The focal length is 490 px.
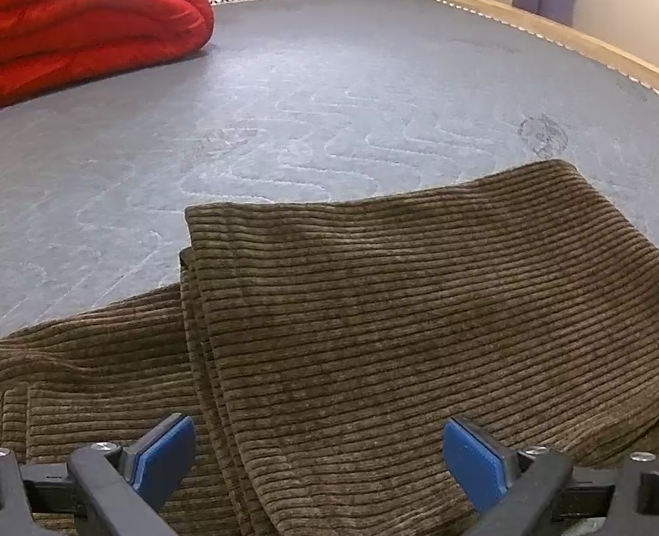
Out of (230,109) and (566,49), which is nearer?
(230,109)

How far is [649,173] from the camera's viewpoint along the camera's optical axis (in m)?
0.536

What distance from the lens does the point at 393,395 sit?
255mm

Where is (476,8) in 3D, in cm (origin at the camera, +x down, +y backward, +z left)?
(-77.5, -126.6, -43.1)

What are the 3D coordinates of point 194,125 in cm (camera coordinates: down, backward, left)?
(-17.7, -57.2, 16.5)

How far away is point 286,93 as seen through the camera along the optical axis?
65.6 cm

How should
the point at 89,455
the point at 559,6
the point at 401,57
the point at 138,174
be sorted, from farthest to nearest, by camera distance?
the point at 559,6 → the point at 401,57 → the point at 138,174 → the point at 89,455

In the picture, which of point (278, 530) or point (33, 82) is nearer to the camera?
point (278, 530)

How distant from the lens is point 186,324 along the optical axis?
0.272 meters

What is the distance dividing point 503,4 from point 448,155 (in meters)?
1.040

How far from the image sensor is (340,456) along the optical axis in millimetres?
228

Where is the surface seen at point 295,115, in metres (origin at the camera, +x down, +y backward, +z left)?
(-0.192, -0.595, 0.042)

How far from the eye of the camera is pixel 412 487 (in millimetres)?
217

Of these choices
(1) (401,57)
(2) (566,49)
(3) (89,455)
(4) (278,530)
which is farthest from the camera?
(2) (566,49)

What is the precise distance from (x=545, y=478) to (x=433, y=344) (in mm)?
196

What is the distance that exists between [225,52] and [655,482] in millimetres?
933

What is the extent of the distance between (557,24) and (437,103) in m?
0.722

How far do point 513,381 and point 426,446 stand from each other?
0.070m

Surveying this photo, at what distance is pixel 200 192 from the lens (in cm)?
44.8

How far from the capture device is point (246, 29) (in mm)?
997

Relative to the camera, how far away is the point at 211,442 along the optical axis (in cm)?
22.9

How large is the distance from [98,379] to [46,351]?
40 millimetres

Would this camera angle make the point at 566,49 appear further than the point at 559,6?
No
